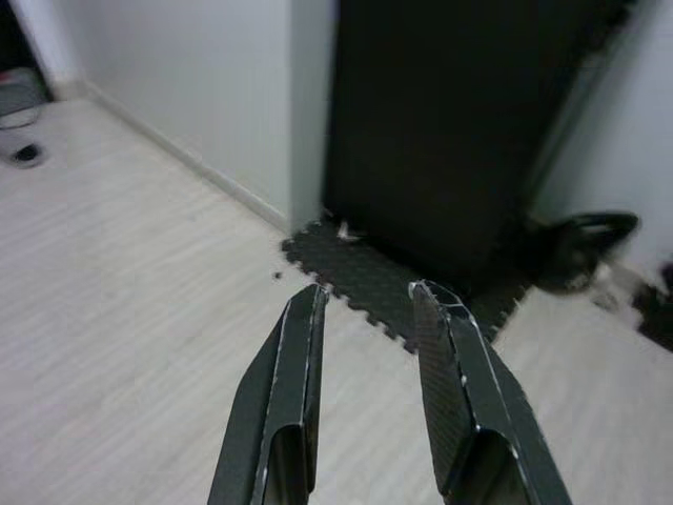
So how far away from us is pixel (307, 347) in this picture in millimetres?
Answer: 82
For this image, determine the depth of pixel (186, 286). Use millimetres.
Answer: 1056
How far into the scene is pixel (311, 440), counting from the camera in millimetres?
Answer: 74
